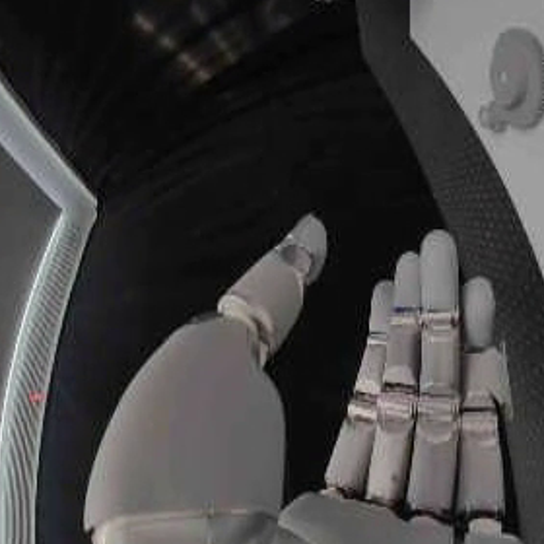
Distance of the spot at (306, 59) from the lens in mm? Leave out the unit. 1471
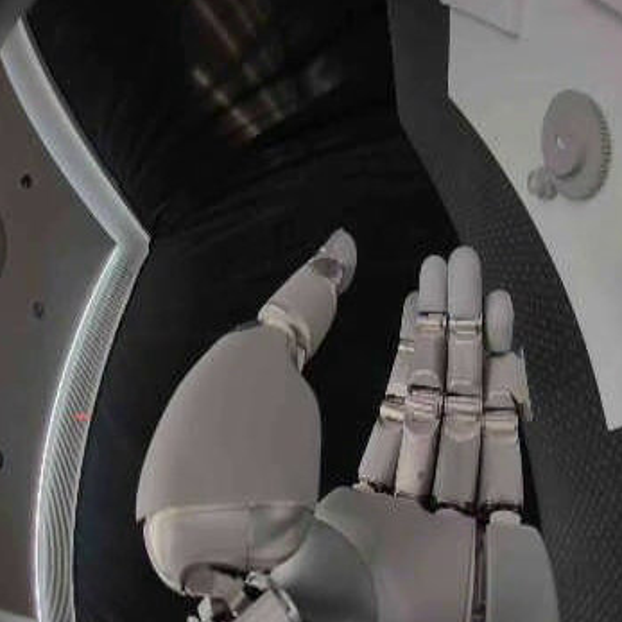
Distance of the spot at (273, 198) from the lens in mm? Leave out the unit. 1326
